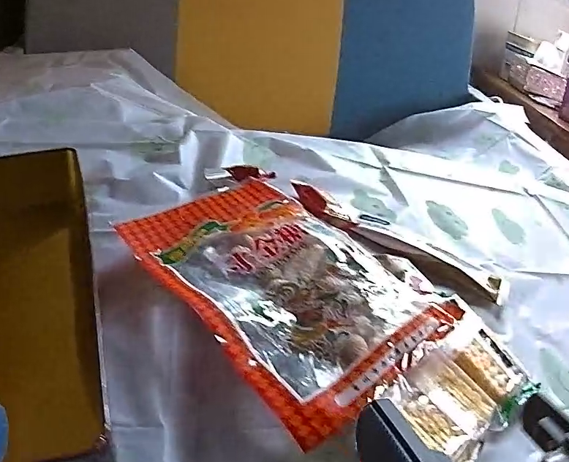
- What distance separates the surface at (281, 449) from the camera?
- 8.1 inches
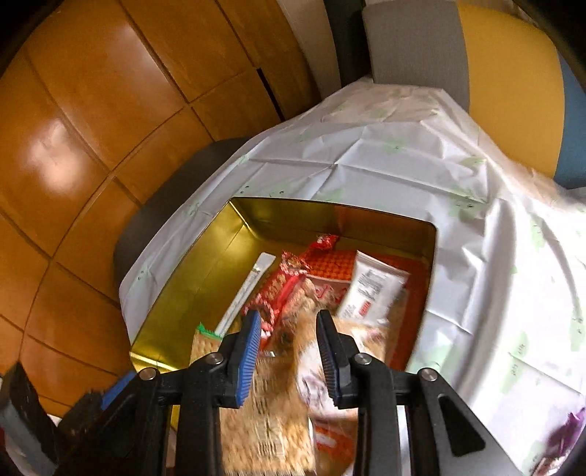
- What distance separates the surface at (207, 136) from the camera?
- 30.7 inches
